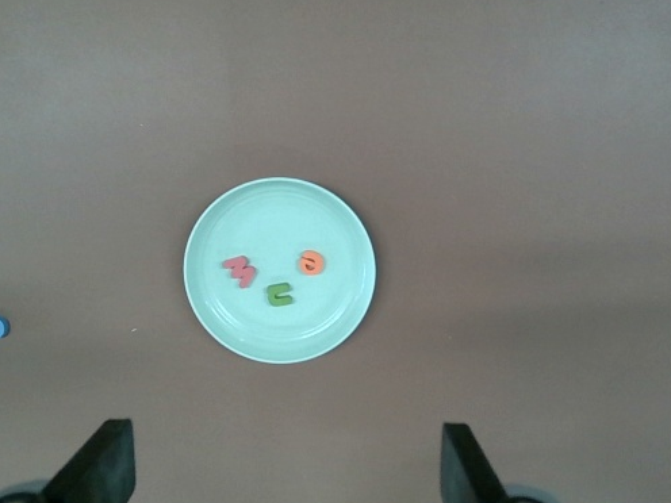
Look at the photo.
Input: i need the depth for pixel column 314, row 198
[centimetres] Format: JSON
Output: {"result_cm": 54.0}
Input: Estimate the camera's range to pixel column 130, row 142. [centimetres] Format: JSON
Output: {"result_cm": 53.6}
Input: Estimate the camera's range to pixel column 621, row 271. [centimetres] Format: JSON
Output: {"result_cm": 57.1}
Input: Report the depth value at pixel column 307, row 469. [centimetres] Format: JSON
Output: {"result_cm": 61.6}
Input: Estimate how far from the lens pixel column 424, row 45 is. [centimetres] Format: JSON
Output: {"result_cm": 52.0}
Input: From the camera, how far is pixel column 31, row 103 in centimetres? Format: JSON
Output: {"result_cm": 52.7}
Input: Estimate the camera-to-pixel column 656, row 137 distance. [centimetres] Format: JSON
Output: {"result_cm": 54.2}
